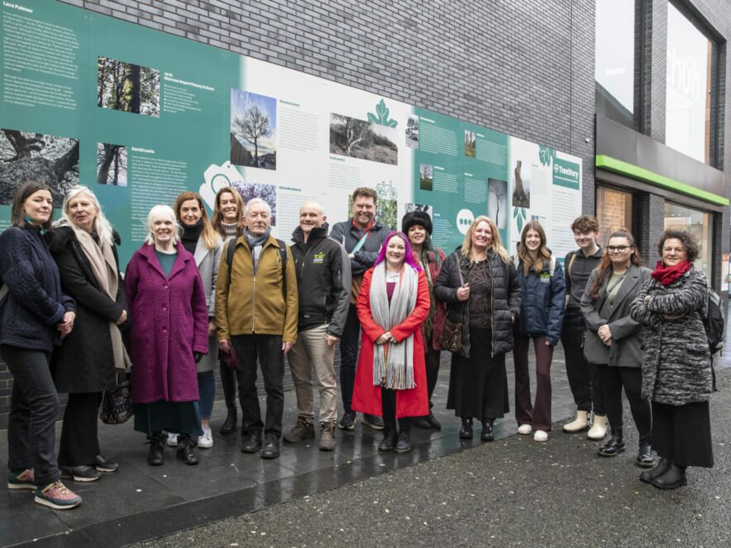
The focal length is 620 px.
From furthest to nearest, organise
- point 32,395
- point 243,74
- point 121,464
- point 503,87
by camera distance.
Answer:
1. point 503,87
2. point 243,74
3. point 121,464
4. point 32,395

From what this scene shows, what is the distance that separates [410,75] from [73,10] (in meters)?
4.90

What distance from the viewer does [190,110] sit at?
21.0 feet

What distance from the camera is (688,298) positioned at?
413 cm

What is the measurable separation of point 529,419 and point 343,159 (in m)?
4.08

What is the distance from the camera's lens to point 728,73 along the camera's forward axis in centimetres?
2083

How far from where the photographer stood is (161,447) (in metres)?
4.52

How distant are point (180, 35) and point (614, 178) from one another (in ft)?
35.5

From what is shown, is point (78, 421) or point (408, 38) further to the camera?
point (408, 38)

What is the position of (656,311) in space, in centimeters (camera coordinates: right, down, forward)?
(199, 25, 428)

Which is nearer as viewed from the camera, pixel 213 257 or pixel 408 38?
pixel 213 257

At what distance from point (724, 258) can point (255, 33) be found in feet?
63.7

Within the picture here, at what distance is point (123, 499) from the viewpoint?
3752 mm

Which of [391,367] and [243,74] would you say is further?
[243,74]

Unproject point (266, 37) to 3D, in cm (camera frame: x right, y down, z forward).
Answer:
(-115, -274, 711)

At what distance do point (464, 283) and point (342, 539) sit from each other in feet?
8.38

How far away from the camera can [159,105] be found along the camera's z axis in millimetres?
6167

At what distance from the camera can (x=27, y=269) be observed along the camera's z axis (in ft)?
11.5

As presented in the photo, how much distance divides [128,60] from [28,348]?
3433mm

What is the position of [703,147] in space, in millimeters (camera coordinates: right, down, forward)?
(10679, -4017, 19895)

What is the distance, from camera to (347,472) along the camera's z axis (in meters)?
4.40

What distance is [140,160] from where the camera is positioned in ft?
19.7

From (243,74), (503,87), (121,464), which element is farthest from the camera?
(503,87)
